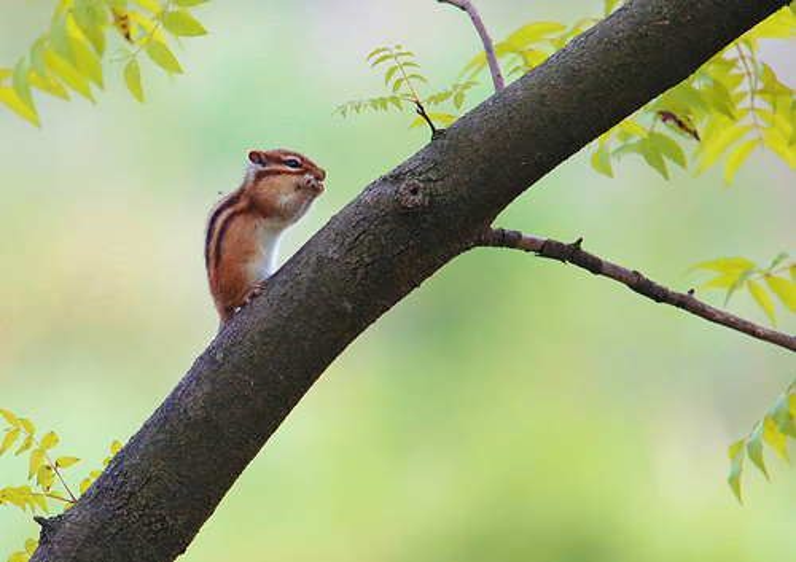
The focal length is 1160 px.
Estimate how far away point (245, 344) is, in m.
0.66
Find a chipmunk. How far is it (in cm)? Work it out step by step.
Pixel: (257, 225)
Endpoints: (215, 306), (295, 153)
Apparent size = √((295 - 215)² + (306 - 153)²) = 173 px
Real size ≈ 14.1 cm
Depth = focal length × real size / apparent size = 1160 × 14.1 / 173 = 94.5 cm
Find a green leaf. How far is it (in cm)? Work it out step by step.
Pixel: (736, 467)
Endpoints: (739, 441), (739, 500)
Apparent size = 500 - 441 = 59 px
Real size ≈ 4.2 cm
Depth = focal length × real size / apparent size = 1160 × 4.2 / 59 = 82.6 cm
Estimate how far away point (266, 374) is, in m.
0.66
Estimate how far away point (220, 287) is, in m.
0.88
